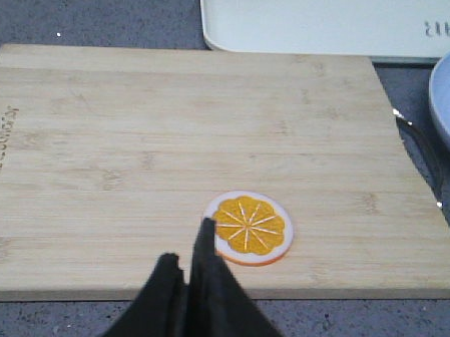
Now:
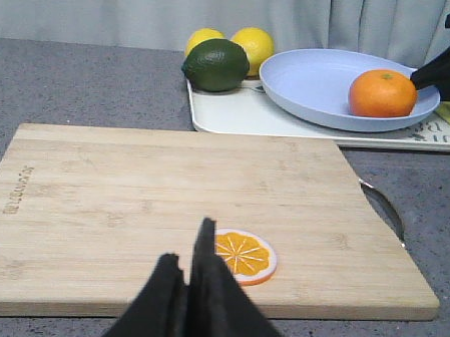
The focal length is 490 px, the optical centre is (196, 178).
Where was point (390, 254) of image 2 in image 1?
[423, 219]
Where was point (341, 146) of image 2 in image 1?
[377, 64]
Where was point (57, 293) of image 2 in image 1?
[48, 279]
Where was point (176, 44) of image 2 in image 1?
out of view
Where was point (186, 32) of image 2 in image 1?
out of view
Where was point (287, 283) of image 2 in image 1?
[303, 261]
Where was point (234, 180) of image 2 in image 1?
[248, 119]
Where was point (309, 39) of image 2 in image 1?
out of view
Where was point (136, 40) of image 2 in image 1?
out of view
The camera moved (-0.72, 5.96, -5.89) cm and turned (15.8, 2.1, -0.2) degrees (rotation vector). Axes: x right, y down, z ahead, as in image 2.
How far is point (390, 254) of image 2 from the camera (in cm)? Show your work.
Same point in image 1: (423, 219)
Lens distortion: small
Without the rotation = (423, 219) rotated by (-15.8, -2.1, 0.2) degrees = (415, 361)
Disparity in y = 361 - 254 = 107 px
Pixels from centre = 361 - 178 = 183 px
Depth = (focal length * move down - pixels from centre * move ahead) / disparity = (490 * 5.96 - 183 * (-5.89)) / 107 = (2920.4 - (-1077.87)) / 107 = 3998.27 / 107 = 37.4 cm
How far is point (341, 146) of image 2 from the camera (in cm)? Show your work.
Same point in image 1: (377, 64)
Lens distortion: small
Without the rotation = (377, 64) rotated by (-15.8, -2.1, 0.2) degrees = (353, 202)
Disparity in y = 202 - 146 = 56 px
Pixels from centre = 202 - 178 = 24 px
Depth = (focal length * move down - pixels from centre * move ahead) / disparity = (490 * 5.96 - 24 * (-5.89)) / 56 = (2920.4 - (-141.36)) / 56 = 3061.76 / 56 = 54.7 cm
